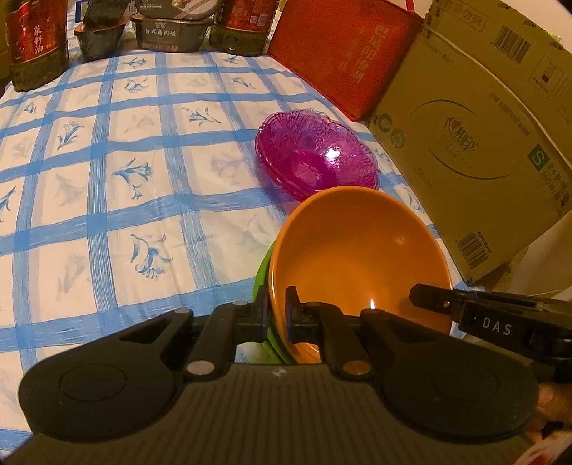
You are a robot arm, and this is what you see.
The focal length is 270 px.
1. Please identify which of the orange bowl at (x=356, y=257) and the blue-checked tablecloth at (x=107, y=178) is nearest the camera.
The orange bowl
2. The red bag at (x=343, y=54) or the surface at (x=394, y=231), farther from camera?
The red bag at (x=343, y=54)
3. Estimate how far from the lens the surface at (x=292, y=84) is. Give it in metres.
0.538 m
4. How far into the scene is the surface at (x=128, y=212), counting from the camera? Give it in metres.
0.273 m
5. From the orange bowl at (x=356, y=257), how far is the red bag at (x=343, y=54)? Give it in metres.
0.464 m
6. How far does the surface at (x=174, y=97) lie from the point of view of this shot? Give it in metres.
0.403 m
